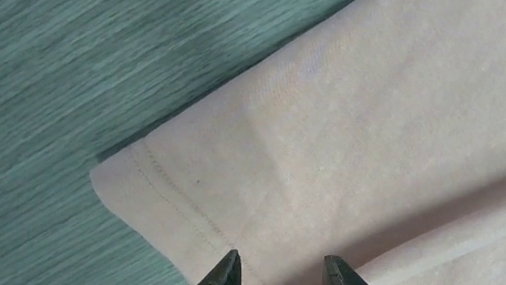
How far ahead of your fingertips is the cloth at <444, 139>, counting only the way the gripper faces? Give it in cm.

approx. 6.7 cm

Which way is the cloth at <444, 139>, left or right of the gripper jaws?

right

